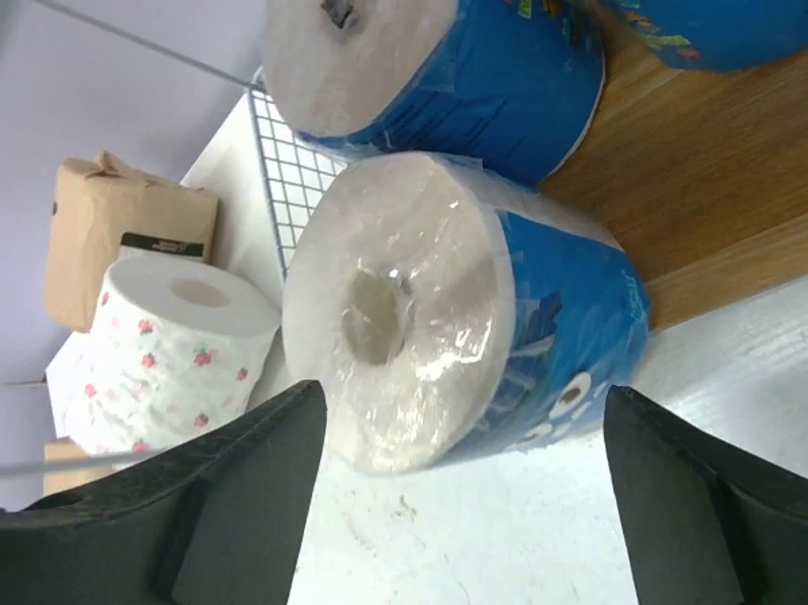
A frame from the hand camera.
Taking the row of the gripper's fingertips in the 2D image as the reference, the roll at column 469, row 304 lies above it.
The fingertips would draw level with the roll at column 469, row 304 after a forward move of 3.2 cm.
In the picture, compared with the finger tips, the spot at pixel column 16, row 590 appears lower.
